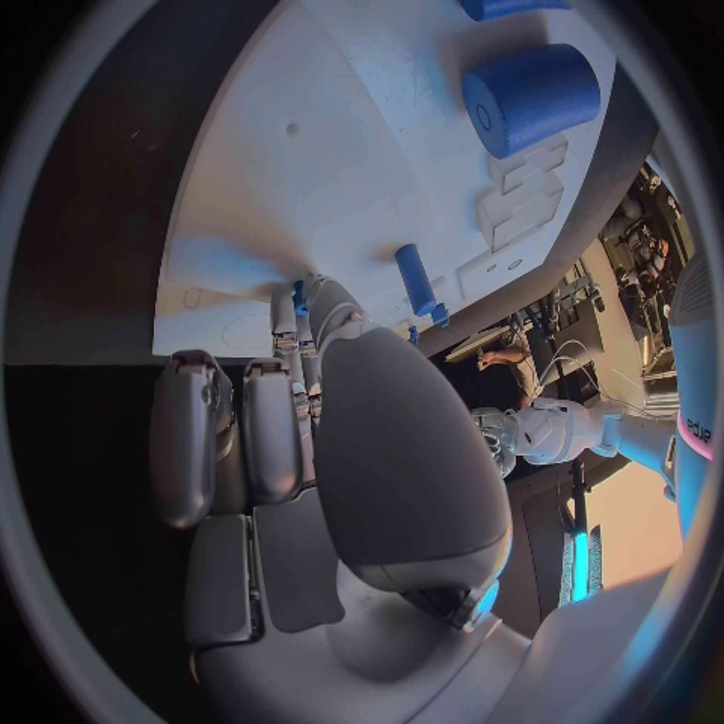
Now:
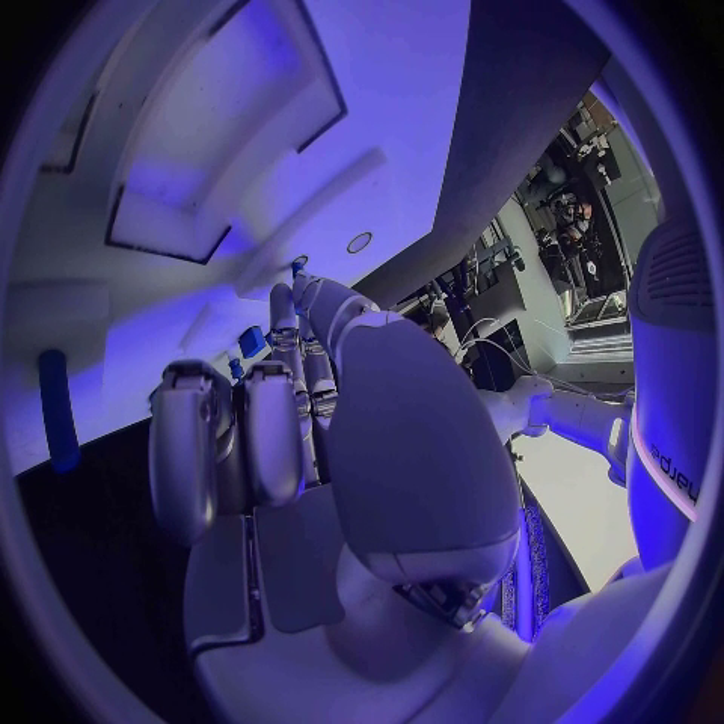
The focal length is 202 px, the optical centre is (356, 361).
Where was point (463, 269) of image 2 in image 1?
[550, 301]
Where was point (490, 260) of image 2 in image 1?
[572, 296]
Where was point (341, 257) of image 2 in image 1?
[502, 270]
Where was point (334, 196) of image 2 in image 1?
[521, 238]
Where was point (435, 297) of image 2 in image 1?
[517, 329]
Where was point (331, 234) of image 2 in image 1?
[509, 256]
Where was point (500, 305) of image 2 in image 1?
[579, 344]
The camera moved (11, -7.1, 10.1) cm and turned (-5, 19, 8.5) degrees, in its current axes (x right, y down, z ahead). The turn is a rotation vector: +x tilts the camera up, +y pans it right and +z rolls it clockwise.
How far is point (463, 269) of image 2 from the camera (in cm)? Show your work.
Match in image 1: (550, 301)
Lens distortion: too large to triangulate
Estimated depth ≈ 68.2 cm
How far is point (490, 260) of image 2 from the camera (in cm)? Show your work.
Match in image 1: (572, 296)
Lens distortion: too large to triangulate
Estimated depth ≈ 124.9 cm
